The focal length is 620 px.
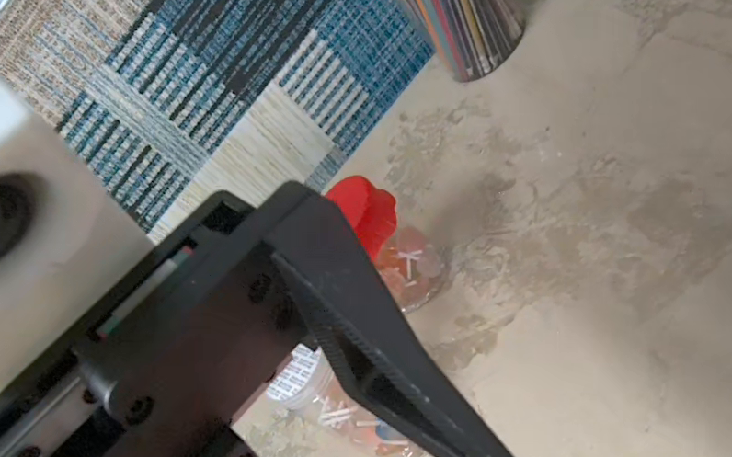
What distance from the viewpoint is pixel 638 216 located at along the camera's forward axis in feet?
1.42

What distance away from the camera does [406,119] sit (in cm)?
69.8

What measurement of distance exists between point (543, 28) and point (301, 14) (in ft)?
0.88

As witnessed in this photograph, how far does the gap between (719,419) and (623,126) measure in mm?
232

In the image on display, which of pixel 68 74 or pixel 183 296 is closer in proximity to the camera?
pixel 183 296

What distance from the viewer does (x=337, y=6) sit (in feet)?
2.45

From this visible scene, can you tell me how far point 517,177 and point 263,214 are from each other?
1.306 ft

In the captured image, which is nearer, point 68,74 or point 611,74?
point 611,74

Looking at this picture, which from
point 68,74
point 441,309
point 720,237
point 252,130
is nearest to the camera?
point 720,237

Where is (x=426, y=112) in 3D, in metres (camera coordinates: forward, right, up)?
(0.680, 0.063, 0.110)

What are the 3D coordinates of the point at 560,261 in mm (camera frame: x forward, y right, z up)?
(453, 140, -24)

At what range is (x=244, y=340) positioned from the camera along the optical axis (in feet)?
0.55

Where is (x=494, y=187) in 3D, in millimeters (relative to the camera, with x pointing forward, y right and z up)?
(545, 109, 30)

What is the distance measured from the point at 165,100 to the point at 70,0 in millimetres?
125

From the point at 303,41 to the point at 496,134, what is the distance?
0.28 meters

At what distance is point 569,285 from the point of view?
436 millimetres

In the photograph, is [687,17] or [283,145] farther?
[283,145]

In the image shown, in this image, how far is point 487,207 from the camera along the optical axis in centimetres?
53.5

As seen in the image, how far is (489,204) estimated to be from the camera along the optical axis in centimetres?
53.7

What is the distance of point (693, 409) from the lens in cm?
33.6

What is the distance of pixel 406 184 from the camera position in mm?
631

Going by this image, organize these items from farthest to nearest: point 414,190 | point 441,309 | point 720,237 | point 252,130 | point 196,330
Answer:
point 252,130, point 414,190, point 441,309, point 720,237, point 196,330

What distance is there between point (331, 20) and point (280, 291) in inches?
24.55
